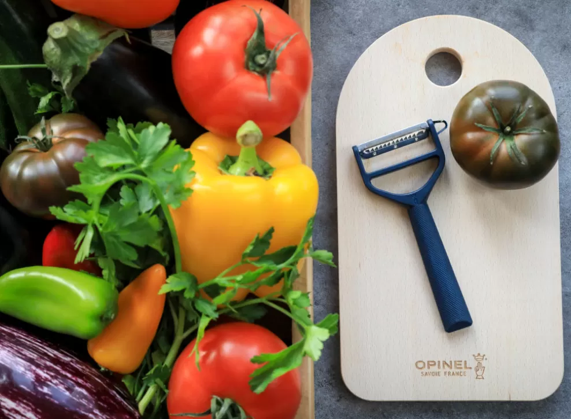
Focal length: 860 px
**Order the yellow bell pepper near (242, 202) and the blue vegetable peeler by distance to the camera: which is closest?**
The yellow bell pepper

**How long is the blue vegetable peeler, measured along its longest visible side (m)? No need to be exact.**
0.17 meters

**Is the textured grip on handle the larger one, or is the orange mini pepper near (131, 324)?**
The textured grip on handle

**check: width of the dark eggplant near (135, 89) < 0.2 meters?**
Yes

